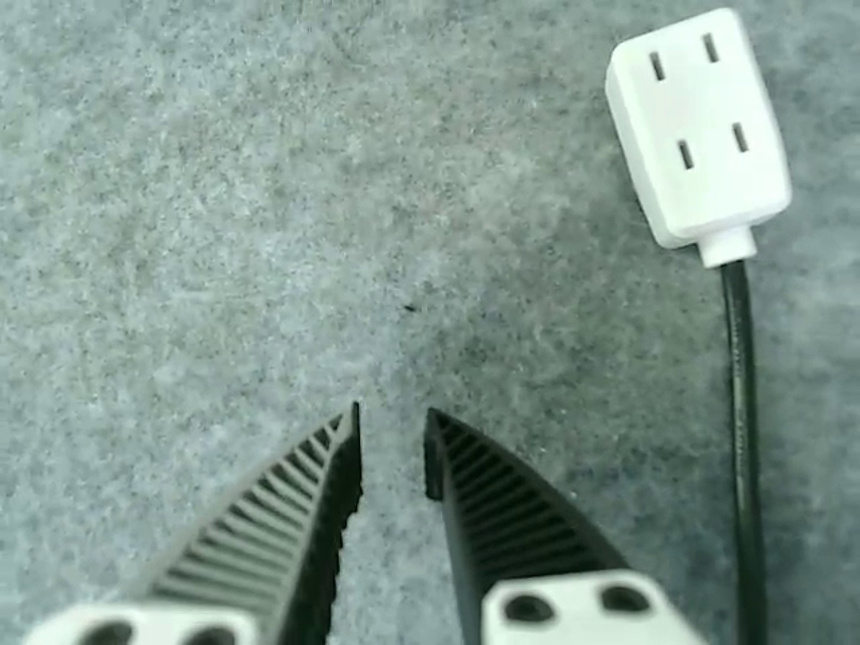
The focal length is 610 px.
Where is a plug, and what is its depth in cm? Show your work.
Position in the image: (696, 128)
Edges: (663, 28), (740, 258)
Size in the image = √((740 - 663)² + (258 - 28)²) = 243 px
True size ≈ 5.6 cm
Depth = focal length · true size / size in the image = 610 · 5.6 / 243 = 14.1 cm
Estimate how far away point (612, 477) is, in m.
0.148
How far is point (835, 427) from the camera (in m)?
0.140
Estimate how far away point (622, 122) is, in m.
0.152
